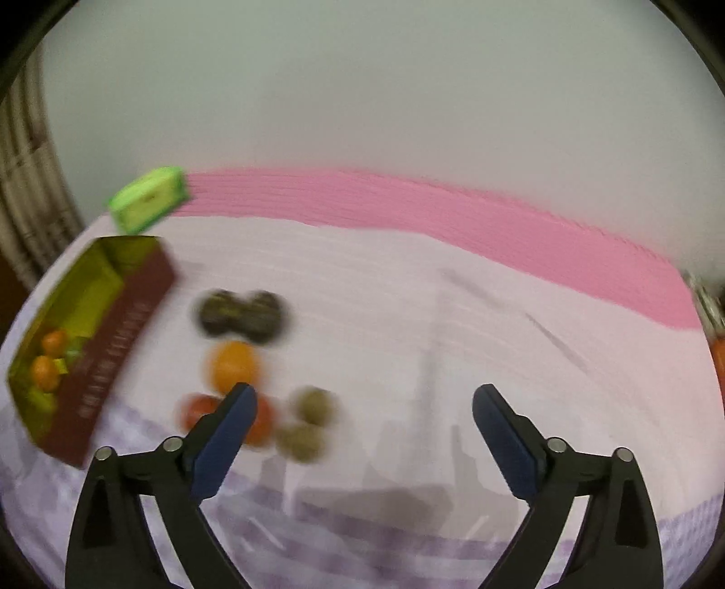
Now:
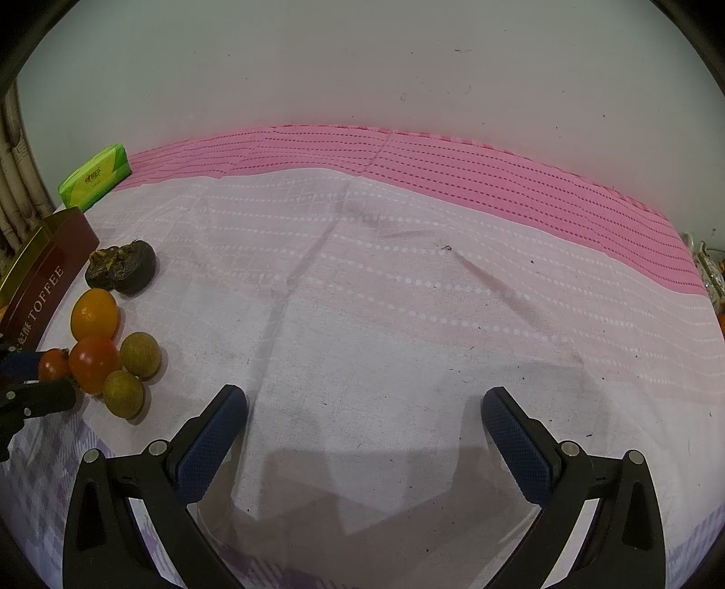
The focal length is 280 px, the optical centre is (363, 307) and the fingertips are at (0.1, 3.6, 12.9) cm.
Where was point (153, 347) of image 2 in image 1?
[335, 400]
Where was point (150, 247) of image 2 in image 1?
[285, 301]
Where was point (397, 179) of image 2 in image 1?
[476, 247]
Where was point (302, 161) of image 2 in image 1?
[396, 221]
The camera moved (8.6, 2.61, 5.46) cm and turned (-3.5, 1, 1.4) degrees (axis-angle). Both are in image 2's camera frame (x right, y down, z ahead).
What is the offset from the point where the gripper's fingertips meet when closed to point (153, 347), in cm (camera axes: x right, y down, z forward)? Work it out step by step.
Same point in image 1: (335, 400)
Lens distortion: too large to triangulate
Depth ~ 10.9 cm
Right of the camera ~ -10.5 cm
Down from the camera ~ 2.0 cm
Offset = (right, down, depth) - fingertips = (-10.5, 2.0, 10.9) - (0.1, 3.6, 12.9) = (-10.6, -1.6, -2.0) cm
If I closed now, would that point be between the fingertips? no
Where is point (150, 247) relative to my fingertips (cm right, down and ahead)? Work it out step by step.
Same point in image 1: (285, 301)
Lens distortion: too large to triangulate
Depth ~ 15.2 cm
Right of the camera ~ -15.1 cm
Down from the camera ~ -4.2 cm
Offset = (right, down, depth) - fingertips = (-15.1, -4.2, 15.2) - (0.1, 3.6, 12.9) = (-15.2, -7.8, 2.3) cm
If I closed now, would that point be between the fingertips? no
